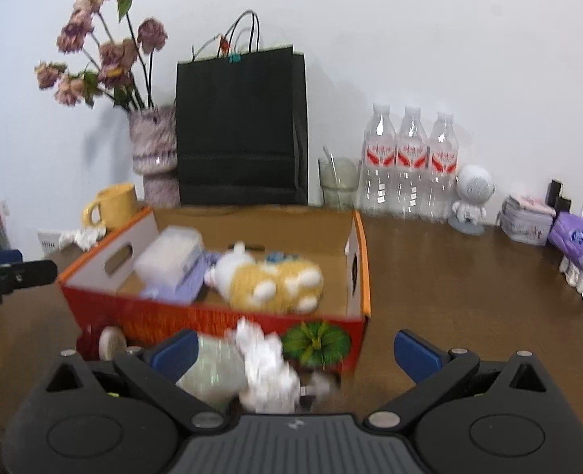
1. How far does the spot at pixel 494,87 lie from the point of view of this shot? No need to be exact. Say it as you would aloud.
Forty-six centimetres
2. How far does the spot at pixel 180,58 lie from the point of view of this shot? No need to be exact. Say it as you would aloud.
Fifty-nine centimetres
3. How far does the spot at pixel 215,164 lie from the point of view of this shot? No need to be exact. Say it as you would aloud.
Fifty-seven centimetres
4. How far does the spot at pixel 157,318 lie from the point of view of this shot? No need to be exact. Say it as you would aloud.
Twenty-five centimetres
